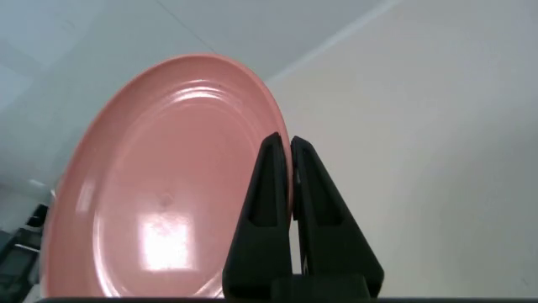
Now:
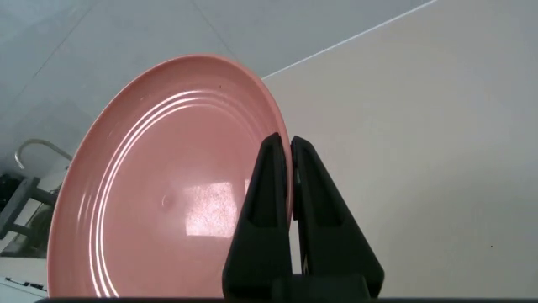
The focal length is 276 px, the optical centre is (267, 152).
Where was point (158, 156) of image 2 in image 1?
[117, 243]
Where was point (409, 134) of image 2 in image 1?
[422, 139]
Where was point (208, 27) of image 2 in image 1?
[205, 44]
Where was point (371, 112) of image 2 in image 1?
[379, 115]
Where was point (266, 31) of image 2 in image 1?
[263, 38]
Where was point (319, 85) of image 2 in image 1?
[323, 88]
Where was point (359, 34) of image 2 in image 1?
[361, 24]
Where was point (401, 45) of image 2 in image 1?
[406, 32]
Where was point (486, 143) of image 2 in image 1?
[512, 146]
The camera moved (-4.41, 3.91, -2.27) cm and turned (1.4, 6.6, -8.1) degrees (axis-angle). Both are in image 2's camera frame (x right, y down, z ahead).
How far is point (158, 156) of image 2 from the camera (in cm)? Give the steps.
Same point in image 1: (117, 243)
Lens distortion: small
With the camera's turn undone = (117, 243) rotated by (-1.4, -6.6, 8.1) degrees = (58, 232)
Shift in x = 58 - 158 = -100 px
Pixels from centre = 58 - 267 = -209 px
Depth = (focal length * move right - pixels from centre * move ahead) / shift = (276 * (-4.41) - (-209) * (-2.27)) / (-100) = (-1217.16 - 474.43) / (-100) = -1691.59 / (-100) = 16.9 cm
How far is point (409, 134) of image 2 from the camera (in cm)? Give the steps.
Same point in image 1: (422, 139)
Lens distortion: small
With the camera's turn undone = (422, 139) rotated by (-1.4, -6.6, 8.1) degrees = (382, 165)
Shift in y = 165 - 134 = 31 px
Pixels from centre = 165 - 152 = 13 px
Depth = (focal length * move down - pixels from centre * move ahead) / shift = (276 * 3.91 - 13 * (-2.27)) / 31 = (1079.16 - (-29.51)) / 31 = 1108.67 / 31 = 35.8 cm
